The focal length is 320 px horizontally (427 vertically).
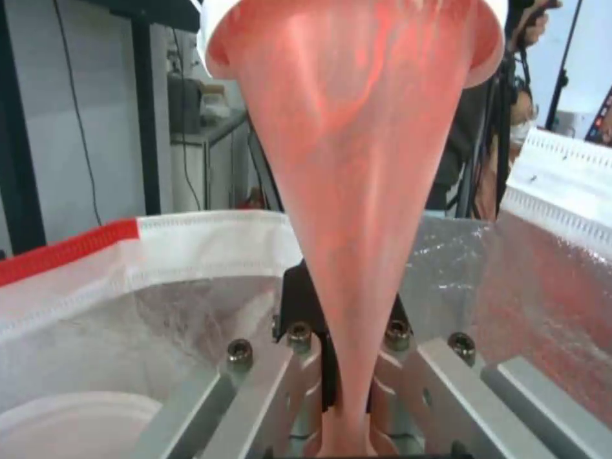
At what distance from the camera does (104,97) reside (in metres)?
0.98

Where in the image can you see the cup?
[358,160]

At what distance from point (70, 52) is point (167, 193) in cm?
65.6

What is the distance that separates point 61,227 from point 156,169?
0.38 metres

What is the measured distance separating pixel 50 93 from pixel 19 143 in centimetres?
22.7

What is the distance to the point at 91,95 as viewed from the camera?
0.92 m

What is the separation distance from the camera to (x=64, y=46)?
79.3 centimetres

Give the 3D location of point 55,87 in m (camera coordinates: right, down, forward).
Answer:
(-0.628, -0.267, 0.786)

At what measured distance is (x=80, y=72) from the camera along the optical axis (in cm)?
86.9

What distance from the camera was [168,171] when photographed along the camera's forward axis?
4.797 ft

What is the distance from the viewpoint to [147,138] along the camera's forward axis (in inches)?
43.75

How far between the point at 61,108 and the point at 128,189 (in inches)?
13.33

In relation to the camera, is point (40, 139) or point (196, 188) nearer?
point (40, 139)

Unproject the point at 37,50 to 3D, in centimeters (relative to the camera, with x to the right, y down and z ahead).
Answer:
(-62.2, -31.1, 72.6)

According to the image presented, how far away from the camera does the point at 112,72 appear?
39.41 inches

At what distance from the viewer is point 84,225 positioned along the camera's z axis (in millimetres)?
910
